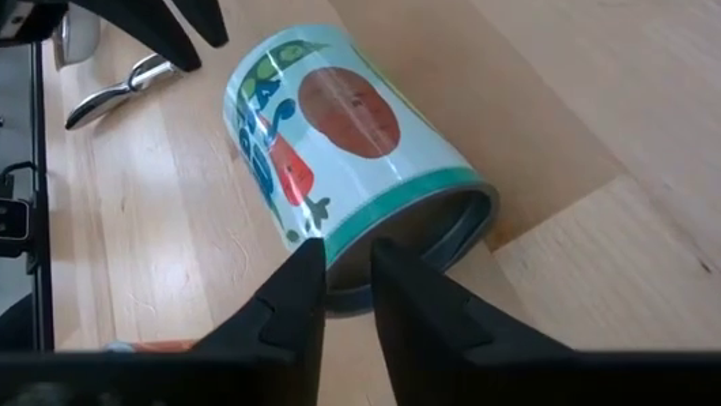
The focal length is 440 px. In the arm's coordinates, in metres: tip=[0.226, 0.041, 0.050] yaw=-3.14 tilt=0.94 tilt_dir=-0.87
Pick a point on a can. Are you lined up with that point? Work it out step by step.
Can: pixel (363, 179)
Where the gripper would land if lowered straight down: (356, 255)
Offset right in the image ≈ 0.003 m
Offset up in the image ≈ 0.019 m
Image right, in the arm's axes = (cos(yaw), sin(yaw)) = (cos(-3.14), sin(-3.14)) = (-1.000, -0.002)
Image up, in the arm's axes = (-sin(yaw), cos(yaw)) = (0.002, -1.000)
Move = offset right × image right + offset up × image up = 0.003 × (-1.000, -0.002) + 0.019 × (0.002, -1.000) = (-0.003, -0.019) m
Target = tip + move = (0.226, 0.041) + (-0.003, -0.019) = (0.223, 0.022) m
Distance to move = √((-0.003)² + (-0.019)²) = 0.019 m
Lined up (within 0.02 m)? 0.019 < 0.02, so yes
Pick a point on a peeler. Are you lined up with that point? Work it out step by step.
Peeler: pixel (153, 66)
Where the gripper would land if lowered straight down: (356, 255)
Offset right in the image ≈ -0.199 m
Offset up in the image ≈ 0.152 m
Image right, in the arm's axes = (cos(yaw), sin(yaw)) = (cos(-3.14), sin(-3.14)) = (-1.000, -0.002)
Image up, in the arm's axes = (-sin(yaw), cos(yaw)) = (0.002, -1.000)
Move = offset right × image right + offset up × image up = -0.199 × (-1.000, -0.002) + 0.152 × (0.002, -1.000) = (0.199, -0.152) m
Target = tip + move = (0.226, 0.041) + (0.199, -0.152) = (0.425, -0.111) m
Distance to move = √(0.199² + (-0.152)²) = 0.250 m
Lined up (within 0.02 m)? 0.250 ≥ 0.02, so no
